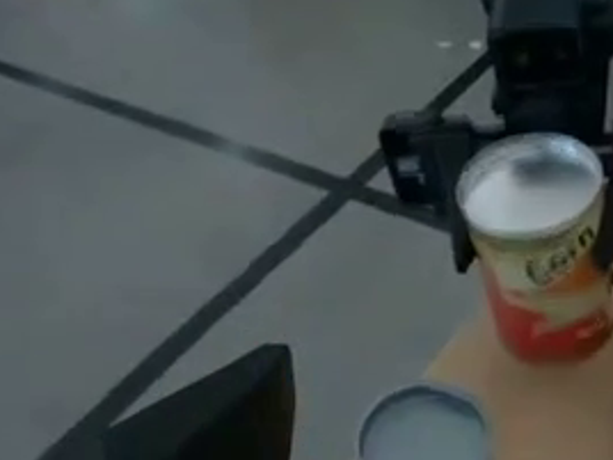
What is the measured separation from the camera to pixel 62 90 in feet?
9.96

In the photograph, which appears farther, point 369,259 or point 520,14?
point 369,259

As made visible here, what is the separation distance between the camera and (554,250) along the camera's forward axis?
0.31 m

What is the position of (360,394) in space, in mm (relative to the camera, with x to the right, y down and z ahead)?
(124, 373, 1680)

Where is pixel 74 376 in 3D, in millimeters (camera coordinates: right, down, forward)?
(-537, 352, 1914)

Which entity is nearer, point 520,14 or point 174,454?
point 174,454

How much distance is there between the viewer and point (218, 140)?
259.8 centimetres

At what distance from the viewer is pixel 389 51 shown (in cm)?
289.3

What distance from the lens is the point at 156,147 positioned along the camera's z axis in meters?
2.64

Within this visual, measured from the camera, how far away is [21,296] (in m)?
2.18

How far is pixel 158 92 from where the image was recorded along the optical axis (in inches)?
114.55

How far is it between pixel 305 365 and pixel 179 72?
160.0 centimetres

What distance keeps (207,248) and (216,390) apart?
6.943ft

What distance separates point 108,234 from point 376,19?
146.4 cm

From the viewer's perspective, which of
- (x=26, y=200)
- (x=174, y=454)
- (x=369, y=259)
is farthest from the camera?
(x=26, y=200)

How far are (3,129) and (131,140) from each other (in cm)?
50.9

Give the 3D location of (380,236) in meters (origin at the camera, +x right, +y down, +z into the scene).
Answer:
(0.212, 0.019, 2.078)

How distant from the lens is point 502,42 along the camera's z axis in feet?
1.17

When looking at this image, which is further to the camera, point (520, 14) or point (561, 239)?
point (520, 14)

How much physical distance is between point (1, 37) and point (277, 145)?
1.60 m

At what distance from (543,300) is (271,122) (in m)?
2.34

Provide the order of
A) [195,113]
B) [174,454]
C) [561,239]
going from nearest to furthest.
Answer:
[174,454]
[561,239]
[195,113]

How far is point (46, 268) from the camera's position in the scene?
2.25 meters
